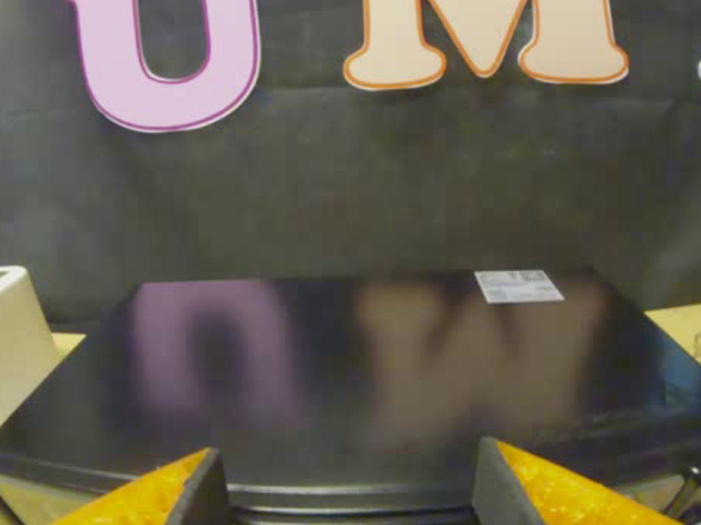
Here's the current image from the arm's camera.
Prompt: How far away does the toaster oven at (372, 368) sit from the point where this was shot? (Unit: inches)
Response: 8.5 inches.

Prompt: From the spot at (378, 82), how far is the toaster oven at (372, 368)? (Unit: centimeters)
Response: 42.2 centimeters.

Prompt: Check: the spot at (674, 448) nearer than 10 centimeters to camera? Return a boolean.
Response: False

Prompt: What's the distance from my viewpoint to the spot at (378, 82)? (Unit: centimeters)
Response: 52.9 centimeters.

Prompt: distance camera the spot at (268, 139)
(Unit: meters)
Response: 0.566 meters.

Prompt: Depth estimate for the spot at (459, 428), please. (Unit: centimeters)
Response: 17.2 centimeters.

